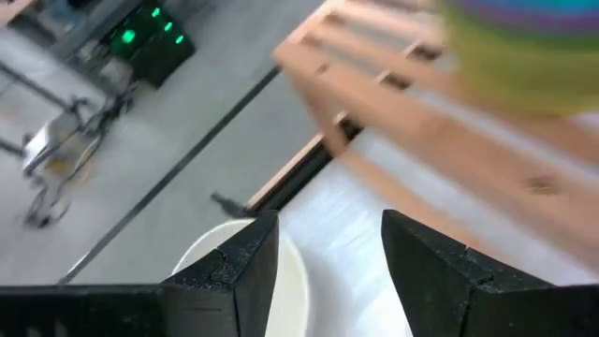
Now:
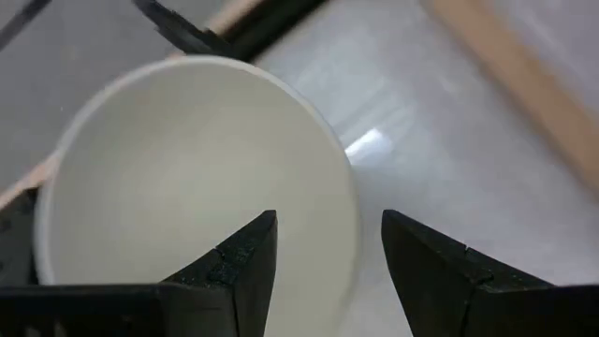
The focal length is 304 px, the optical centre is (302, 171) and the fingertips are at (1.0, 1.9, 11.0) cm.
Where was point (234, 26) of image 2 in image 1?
[260, 200]
